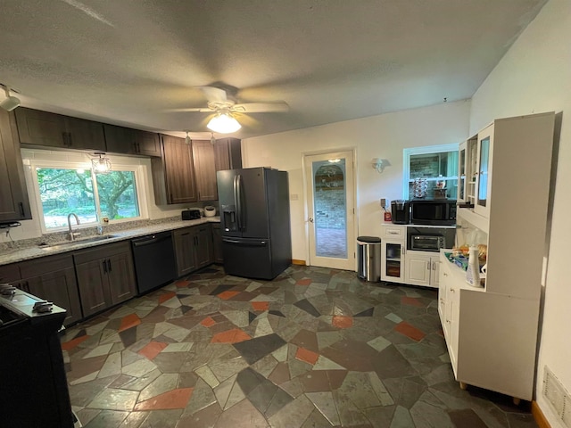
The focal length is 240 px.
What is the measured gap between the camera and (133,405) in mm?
1713

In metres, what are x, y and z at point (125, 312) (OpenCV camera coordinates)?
(-2.09, 1.28, 3.06)

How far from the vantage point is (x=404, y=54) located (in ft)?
6.17

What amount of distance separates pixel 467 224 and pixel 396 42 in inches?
73.1

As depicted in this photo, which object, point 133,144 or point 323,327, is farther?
point 133,144

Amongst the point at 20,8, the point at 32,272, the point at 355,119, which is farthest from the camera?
the point at 355,119

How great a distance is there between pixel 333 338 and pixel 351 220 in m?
2.09

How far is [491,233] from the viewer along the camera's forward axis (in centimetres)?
150

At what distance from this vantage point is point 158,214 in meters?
4.41

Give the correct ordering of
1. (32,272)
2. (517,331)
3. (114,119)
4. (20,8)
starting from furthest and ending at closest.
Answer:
1. (114,119)
2. (32,272)
3. (517,331)
4. (20,8)

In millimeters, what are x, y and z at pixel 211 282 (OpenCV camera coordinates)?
(-1244, 1140, 3926)

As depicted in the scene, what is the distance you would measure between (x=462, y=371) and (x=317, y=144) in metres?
3.39

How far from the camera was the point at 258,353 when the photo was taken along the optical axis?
2.18 m

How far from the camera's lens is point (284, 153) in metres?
4.32

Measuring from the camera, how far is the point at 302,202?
4320 millimetres

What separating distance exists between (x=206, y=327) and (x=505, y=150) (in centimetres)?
302

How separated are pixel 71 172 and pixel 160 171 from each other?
1.17 metres

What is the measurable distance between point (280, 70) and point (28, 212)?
3161 millimetres

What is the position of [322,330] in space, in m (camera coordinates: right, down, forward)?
(0.39, 1.23, 2.48)

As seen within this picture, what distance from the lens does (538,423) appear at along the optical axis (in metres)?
1.44

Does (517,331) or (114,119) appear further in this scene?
(114,119)

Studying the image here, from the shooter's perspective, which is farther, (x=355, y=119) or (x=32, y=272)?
(x=355, y=119)

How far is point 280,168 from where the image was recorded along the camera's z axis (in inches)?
173
